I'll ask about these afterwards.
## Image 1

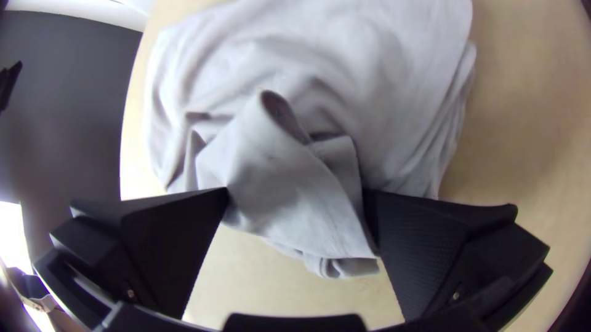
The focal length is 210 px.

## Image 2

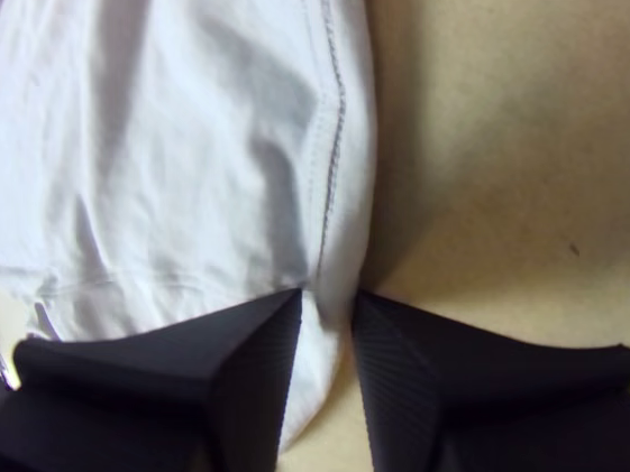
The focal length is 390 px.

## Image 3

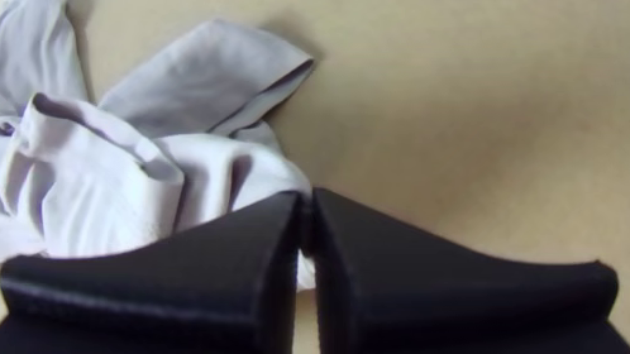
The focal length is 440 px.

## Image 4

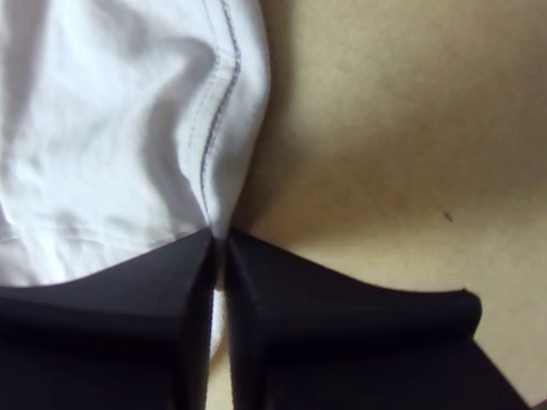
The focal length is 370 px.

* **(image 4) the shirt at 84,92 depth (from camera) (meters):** 0.106
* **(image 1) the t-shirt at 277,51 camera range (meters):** 0.127
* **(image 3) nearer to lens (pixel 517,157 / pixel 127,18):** pixel 517,157
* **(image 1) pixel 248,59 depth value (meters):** 0.133
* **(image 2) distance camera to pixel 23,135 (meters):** 0.161
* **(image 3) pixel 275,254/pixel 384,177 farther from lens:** pixel 384,177
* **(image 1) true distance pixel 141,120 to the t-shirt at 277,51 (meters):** 0.324
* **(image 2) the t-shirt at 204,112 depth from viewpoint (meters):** 0.107
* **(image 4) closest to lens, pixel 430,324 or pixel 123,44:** pixel 430,324
